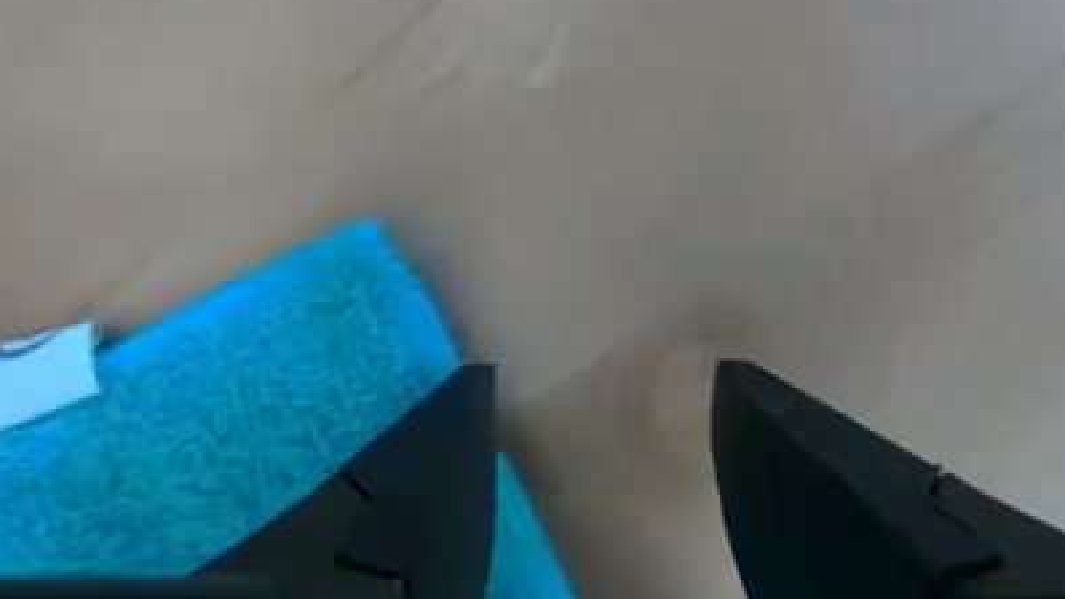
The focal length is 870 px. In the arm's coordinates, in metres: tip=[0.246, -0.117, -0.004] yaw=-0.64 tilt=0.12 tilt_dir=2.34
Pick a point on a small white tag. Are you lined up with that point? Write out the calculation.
Small white tag: at (28, 378)
Where the gripper would land: (595, 382)
Error right in the image ≈ -0.080 m
Error up in the image ≈ -0.003 m
Image right, in the arm's axes = (cos(yaw), sin(yaw)) = (cos(-0.64), sin(-0.64)) = (0.802, -0.597)
Image up, in the arm's axes = (-sin(yaw), cos(yaw)) = (0.597, 0.802)
Move = error right × image right + error up × image up = -0.080 × (0.802, -0.597) + (-0.003) × (0.597, 0.802) = (-0.066, 0.045) m
Target = tip + move = (0.246, -0.117) + (-0.066, 0.045) = (0.180, -0.072) m
Distance to move = √((-0.066)² + 0.045²) = 0.080 m
Lined up (within 0.02 m)? 0.080 ≥ 0.02, so no
